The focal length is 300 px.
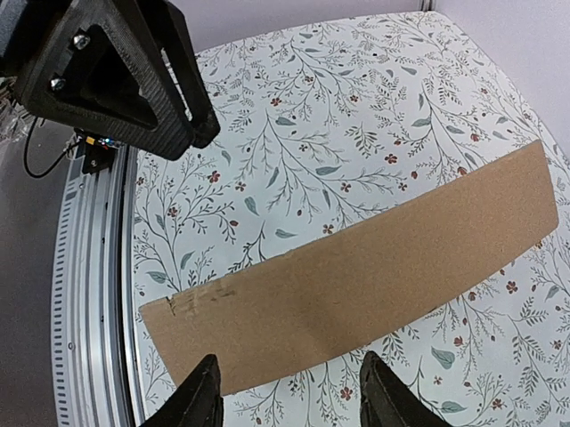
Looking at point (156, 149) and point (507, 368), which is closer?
point (156, 149)

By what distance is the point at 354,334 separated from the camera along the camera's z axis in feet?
0.52

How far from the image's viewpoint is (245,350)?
15.1 cm

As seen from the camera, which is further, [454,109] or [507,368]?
[454,109]

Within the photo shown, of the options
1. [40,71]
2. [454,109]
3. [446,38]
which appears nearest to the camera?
[40,71]

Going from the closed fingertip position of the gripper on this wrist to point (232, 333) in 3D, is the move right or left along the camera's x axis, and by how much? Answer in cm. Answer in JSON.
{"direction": "left", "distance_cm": 3.0}

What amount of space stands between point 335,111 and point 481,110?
25.2 cm

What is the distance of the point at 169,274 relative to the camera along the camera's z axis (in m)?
0.37

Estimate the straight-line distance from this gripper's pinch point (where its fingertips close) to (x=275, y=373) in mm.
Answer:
71

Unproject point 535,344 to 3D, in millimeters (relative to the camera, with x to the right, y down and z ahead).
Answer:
(303, 162, 258)

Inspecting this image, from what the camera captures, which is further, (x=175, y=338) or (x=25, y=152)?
(x=25, y=152)

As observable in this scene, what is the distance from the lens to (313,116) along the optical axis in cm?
44.8

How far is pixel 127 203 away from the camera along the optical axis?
1.408 feet

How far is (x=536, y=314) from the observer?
27.3cm

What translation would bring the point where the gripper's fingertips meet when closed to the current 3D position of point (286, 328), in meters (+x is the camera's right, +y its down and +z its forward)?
(-0.001, 0.009, 0.060)

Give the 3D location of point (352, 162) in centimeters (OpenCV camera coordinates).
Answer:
(8.9, -6.7, 40.3)

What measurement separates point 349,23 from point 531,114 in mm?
414

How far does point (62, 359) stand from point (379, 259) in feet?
1.50

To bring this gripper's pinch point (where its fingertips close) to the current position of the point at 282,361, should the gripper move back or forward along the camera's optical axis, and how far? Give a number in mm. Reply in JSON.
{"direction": "forward", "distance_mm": 60}

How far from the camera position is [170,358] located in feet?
0.49

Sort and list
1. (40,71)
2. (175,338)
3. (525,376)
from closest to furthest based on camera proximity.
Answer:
(40,71) < (175,338) < (525,376)

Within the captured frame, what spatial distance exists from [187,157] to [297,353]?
372 mm

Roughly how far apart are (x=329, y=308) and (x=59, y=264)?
46.4cm

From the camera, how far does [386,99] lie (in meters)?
0.45

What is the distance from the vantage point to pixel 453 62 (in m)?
0.47

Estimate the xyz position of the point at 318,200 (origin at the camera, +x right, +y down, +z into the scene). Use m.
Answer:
(0.041, -0.014, 0.384)

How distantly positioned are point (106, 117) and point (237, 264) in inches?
10.92
